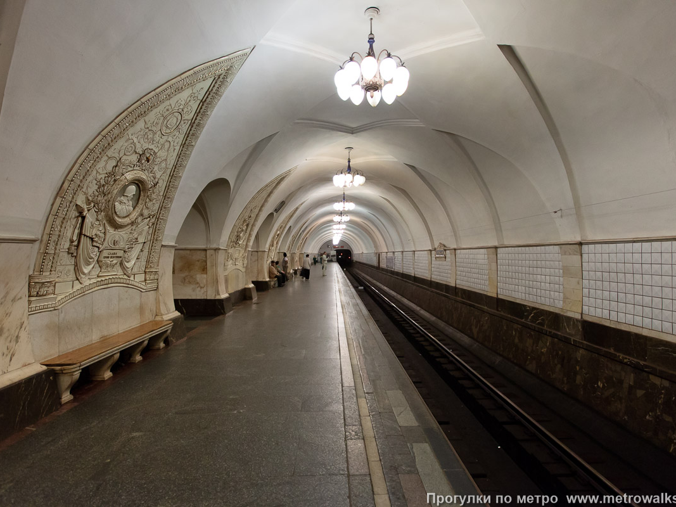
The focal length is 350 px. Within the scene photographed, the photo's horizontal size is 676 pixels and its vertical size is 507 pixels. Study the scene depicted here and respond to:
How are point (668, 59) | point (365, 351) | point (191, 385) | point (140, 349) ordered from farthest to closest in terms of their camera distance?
point (365, 351) → point (140, 349) → point (191, 385) → point (668, 59)

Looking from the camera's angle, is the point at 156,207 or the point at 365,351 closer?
the point at 156,207

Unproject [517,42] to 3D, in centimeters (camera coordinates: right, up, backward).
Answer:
(184, 215, -354)

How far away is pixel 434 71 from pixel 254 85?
7.96 ft

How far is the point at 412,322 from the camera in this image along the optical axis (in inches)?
399

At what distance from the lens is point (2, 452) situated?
257cm

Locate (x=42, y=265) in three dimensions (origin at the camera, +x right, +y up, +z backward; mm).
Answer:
(-2809, -118, -3291)

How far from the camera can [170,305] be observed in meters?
5.86

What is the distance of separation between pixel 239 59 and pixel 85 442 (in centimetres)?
402

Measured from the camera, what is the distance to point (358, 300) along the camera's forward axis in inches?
470

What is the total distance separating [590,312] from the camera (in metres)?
4.74

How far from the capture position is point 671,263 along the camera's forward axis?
352 centimetres

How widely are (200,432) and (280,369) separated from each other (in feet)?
5.38

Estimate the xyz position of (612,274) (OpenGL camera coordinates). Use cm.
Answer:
(343, -26, -433)

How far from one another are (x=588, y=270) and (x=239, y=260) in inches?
338

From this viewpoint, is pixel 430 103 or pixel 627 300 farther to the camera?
pixel 430 103

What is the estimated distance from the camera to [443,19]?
369 cm

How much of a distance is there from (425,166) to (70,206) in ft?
22.6

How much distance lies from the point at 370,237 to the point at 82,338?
2413 cm

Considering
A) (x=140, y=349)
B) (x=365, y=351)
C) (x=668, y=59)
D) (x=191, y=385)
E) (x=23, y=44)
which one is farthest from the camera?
(x=365, y=351)

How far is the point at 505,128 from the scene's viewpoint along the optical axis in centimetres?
499

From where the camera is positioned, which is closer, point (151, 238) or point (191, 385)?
point (191, 385)

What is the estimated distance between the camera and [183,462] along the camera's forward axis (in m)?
2.46
